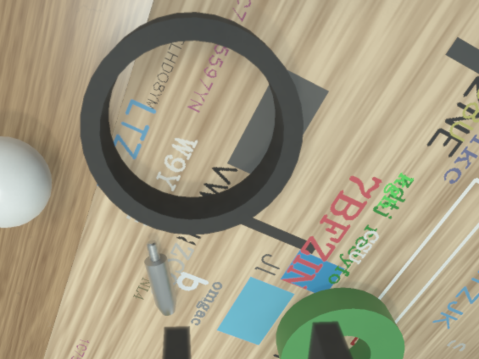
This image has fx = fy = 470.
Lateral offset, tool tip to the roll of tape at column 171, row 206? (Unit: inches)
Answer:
0.8 in to the left.
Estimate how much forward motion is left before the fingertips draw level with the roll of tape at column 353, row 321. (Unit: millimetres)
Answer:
Approx. 125 mm.
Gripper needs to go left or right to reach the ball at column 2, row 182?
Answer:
Left.
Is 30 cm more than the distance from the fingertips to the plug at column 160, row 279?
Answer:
Yes.
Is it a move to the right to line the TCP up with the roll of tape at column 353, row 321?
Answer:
Yes.
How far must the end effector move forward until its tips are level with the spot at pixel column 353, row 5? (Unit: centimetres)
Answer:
Approx. 14.8 cm.
